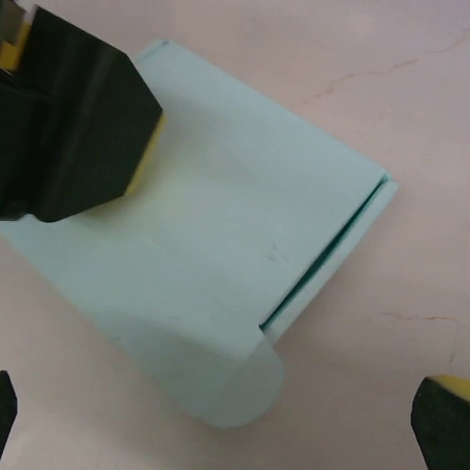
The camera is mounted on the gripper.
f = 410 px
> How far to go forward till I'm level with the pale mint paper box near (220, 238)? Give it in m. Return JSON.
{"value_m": 0.090}
